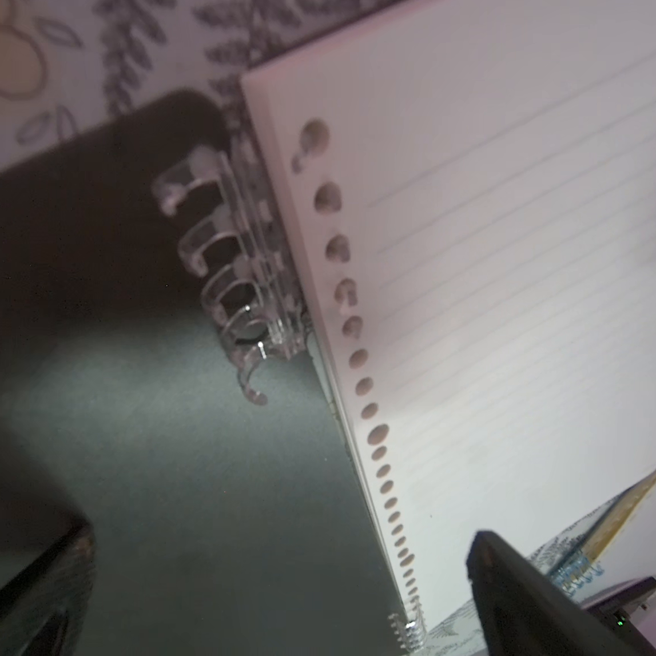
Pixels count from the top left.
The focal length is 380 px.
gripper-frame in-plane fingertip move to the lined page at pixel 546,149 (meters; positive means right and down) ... 0.06, -0.08
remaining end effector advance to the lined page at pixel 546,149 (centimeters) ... 3
